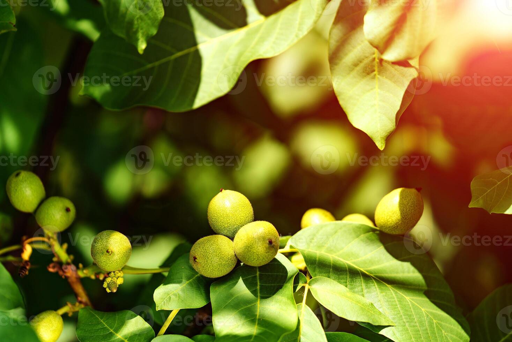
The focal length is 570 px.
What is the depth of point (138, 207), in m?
0.575
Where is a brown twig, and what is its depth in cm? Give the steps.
Location: (72, 280)
Edges: (56, 262), (91, 306)
Size in the image = sqrt((91 - 56)**2 + (306 - 262)**2) = 56 px
Actual size ~ 4.9 cm
Depth = focal length * actual size / size in the image = 570 * 4.9 / 56 = 49.9 cm
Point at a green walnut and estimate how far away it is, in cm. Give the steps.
Location: (229, 212)
Edges: (214, 231), (244, 195)
Size in the image = sqrt((244 - 214)**2 + (231 - 195)**2) = 47 px
Actual size ~ 3.5 cm
Depth = focal length * actual size / size in the image = 570 * 3.5 / 47 = 42.4 cm
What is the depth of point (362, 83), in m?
0.439
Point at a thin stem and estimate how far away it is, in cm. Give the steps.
Location: (143, 270)
Edges: (121, 270), (168, 270)
Size in the image = 168 - 121 = 47 px
Actual size ~ 3.9 cm
Depth = focal length * actual size / size in the image = 570 * 3.9 / 47 = 47.3 cm
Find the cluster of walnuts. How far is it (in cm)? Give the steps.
Location: (235, 229)
Edges: (199, 273), (253, 211)
Size in the image = sqrt((253 - 199)**2 + (273 - 211)**2) = 82 px
Actual size ~ 6.1 cm
Depth = focal length * actual size / size in the image = 570 * 6.1 / 82 = 42.4 cm
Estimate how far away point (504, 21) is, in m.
0.461
